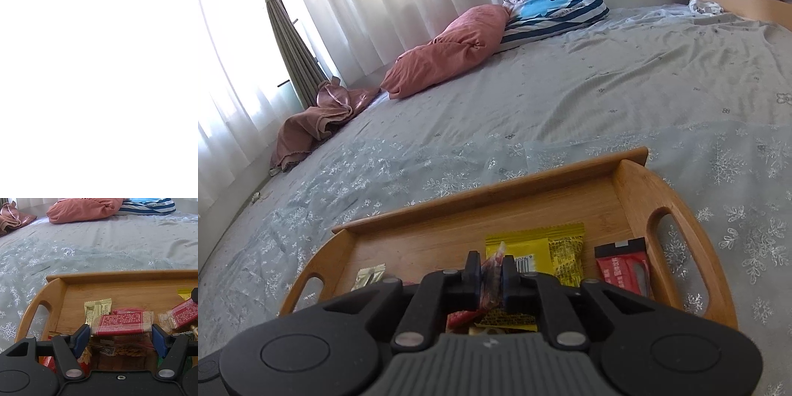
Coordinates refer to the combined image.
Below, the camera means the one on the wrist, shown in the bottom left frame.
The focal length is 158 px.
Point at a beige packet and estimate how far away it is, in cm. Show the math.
Pixel: (98, 309)
Endpoints: (84, 313), (111, 309)
Apparent size = √((111 − 84)² + (313 − 309)²) = 27 px
Actual size ≈ 3.9 cm
Depth = focal length × actual size ÷ apparent size = 158 × 3.9 ÷ 27 = 22.8 cm
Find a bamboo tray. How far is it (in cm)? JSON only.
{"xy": [135, 275], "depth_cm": 29.6}
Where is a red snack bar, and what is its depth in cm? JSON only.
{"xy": [122, 323], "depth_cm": 15.7}
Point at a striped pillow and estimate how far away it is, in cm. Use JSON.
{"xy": [147, 203], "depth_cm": 107.3}
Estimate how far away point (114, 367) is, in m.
0.145
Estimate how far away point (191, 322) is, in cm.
18.2
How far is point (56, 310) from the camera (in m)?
0.225
